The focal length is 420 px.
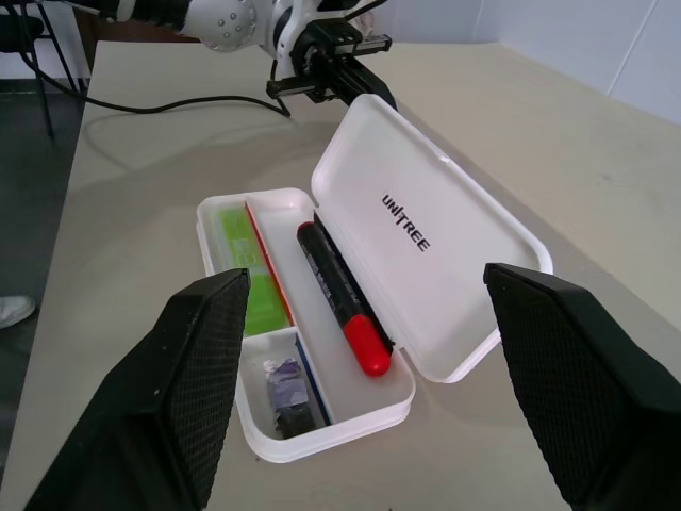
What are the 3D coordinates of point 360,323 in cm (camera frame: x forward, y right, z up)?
(24.1, 1.4, -3.9)

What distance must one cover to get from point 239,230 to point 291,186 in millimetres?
82

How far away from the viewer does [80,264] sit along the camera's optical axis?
0.269 m

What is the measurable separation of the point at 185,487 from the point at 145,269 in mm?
233

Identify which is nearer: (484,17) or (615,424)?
(615,424)

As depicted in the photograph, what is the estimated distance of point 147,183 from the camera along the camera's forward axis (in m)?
0.348

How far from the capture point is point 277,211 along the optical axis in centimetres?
33.4

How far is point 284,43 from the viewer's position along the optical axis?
13.87 inches

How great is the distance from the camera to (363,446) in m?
0.197

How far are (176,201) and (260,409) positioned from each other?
196 mm

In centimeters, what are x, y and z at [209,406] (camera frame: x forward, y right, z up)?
(7.2, -2.2, -2.6)

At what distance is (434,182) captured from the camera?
0.793ft

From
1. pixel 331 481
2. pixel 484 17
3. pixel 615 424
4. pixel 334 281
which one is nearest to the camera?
pixel 615 424

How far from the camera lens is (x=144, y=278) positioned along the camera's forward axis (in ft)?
0.873

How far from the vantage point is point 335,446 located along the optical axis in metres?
0.196

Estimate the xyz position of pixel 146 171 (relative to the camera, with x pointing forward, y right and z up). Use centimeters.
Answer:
(36.1, -16.3, 7.2)

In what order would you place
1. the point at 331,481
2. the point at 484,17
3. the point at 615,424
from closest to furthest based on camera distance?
the point at 615,424 < the point at 331,481 < the point at 484,17

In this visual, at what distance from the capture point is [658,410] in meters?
0.055

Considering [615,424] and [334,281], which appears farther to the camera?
[334,281]

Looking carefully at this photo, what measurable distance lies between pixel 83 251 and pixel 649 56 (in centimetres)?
74.7

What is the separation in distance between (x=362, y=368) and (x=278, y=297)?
0.067 meters

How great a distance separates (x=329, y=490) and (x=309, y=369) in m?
0.059

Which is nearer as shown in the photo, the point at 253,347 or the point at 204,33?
the point at 253,347
